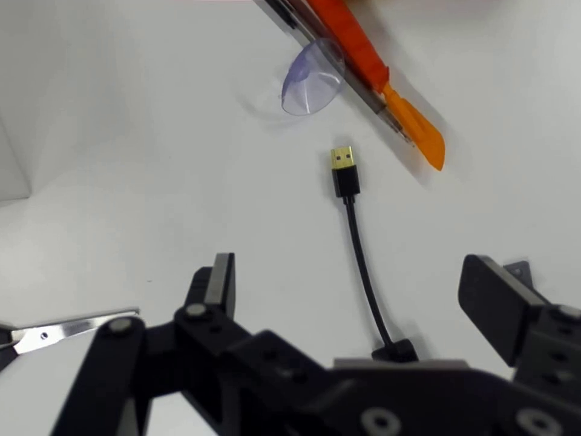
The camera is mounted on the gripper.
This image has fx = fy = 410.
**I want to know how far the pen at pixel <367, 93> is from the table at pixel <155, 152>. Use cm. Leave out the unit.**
14

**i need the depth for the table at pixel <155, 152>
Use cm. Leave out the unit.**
27

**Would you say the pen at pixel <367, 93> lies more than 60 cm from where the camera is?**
Nope

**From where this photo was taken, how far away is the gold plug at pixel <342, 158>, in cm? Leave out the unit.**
26

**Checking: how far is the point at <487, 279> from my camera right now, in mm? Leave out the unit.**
145

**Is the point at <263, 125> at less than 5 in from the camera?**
Nope

